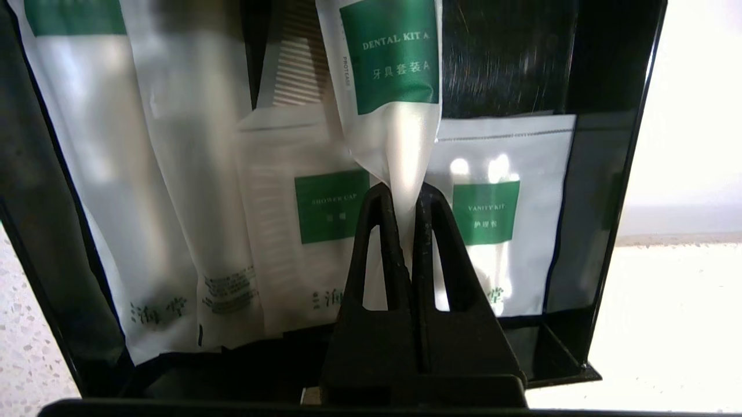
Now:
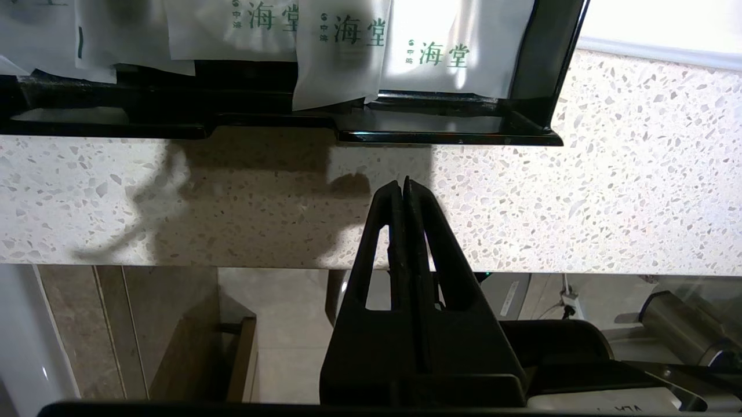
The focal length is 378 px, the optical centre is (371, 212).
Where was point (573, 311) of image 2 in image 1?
hidden
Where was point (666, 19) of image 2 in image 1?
[672, 222]
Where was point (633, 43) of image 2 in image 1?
[647, 242]
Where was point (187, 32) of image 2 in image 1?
[278, 316]
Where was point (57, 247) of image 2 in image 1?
out of view
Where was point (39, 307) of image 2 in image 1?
out of view
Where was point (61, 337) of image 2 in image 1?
out of view
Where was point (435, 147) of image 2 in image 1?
hidden
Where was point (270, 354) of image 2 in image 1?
out of view
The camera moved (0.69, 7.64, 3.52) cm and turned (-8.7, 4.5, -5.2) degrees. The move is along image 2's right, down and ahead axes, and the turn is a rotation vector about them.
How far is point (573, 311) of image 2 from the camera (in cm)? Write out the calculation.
Match in image 1: hidden, so can't triangulate
Estimated depth ≈ 142.7 cm
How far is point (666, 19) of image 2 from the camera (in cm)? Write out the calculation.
Match in image 1: (672, 222)
Lens distortion: small
Corrected for the turn = (672, 222) rotated by (8.7, -4.5, 5.2) degrees = (627, 190)
Disparity in y = 190 - 19 = 171 px
Pixels from centre = 190 - 212 = -22 px
Depth = (focal length * move down - pixels from centre * move ahead) / disparity = (378 * 7.64 - (-22) * 3.52) / 171 = (2887.92 - (-77.44)) / 171 = 2965.36 / 171 = 17.3 cm
